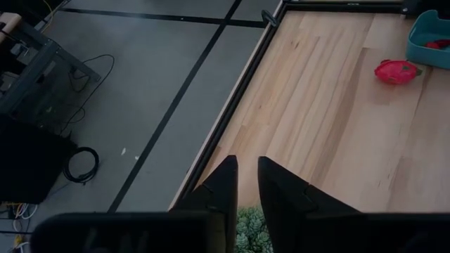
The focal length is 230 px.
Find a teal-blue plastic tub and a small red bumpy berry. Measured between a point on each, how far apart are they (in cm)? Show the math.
Teal-blue plastic tub: pixel (430, 29), depth ≈ 50.7 cm
Small red bumpy berry: pixel (396, 72), depth ≈ 48.4 cm
Gap across the image ≈ 13.9 cm
Depth gap = 50.7 - 48.4 = 2.3 cm
Total distance = sqrt(gap across the image^2 + depth gap^2) = sqrt(13.9^2 + 2.3^2) = 14.1 cm
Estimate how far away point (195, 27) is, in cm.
231.5
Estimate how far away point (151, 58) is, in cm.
234.7
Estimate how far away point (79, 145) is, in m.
2.130
